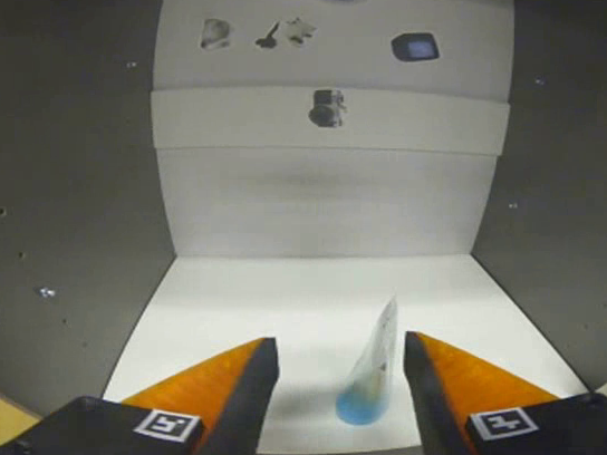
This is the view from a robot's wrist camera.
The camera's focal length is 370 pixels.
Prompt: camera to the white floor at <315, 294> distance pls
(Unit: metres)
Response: 0.384 metres.

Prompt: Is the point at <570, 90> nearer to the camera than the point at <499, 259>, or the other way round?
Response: The point at <570, 90>.

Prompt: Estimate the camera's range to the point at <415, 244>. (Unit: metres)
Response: 0.449 metres.

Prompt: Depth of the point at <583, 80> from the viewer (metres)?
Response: 0.209 metres.

